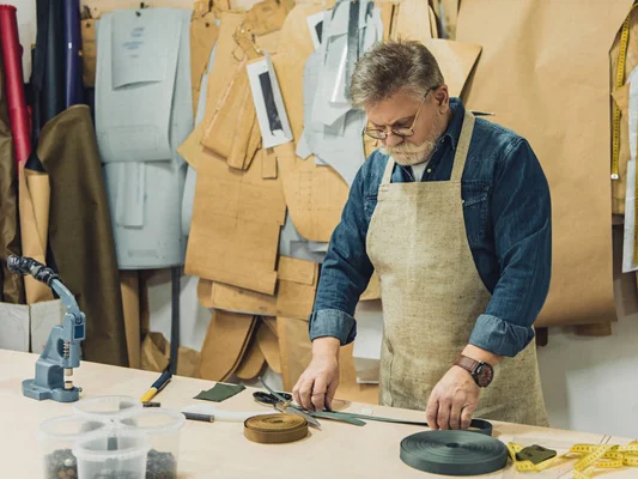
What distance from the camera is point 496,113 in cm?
277

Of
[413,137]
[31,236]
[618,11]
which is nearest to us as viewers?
[413,137]

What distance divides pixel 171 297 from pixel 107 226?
0.46 meters

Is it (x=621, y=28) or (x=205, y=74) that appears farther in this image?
(x=205, y=74)

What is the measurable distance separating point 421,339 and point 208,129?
1.70 meters

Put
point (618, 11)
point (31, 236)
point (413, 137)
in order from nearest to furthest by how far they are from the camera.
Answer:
1. point (413, 137)
2. point (618, 11)
3. point (31, 236)

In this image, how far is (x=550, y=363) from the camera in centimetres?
293

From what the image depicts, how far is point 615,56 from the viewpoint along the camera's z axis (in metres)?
2.68

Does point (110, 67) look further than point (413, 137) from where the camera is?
Yes

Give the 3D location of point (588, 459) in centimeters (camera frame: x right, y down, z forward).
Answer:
(52, 43, 152)

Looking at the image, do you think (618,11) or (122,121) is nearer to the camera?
(618,11)

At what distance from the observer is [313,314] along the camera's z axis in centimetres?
209

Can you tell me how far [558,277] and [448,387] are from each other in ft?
3.89

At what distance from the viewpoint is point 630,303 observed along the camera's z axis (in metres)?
2.78

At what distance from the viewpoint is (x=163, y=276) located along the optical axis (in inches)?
149

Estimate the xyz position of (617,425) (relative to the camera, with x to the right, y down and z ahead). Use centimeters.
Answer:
(109, 68, 285)

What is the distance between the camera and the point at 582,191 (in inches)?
106

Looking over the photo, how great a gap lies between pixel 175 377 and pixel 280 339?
118cm

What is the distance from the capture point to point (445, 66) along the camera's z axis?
2830mm

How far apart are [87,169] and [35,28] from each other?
78 centimetres

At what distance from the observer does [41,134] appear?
11.4 ft

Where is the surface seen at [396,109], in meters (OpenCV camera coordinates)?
(0.19, -0.31, 1.89)

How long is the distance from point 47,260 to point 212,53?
3.85 feet
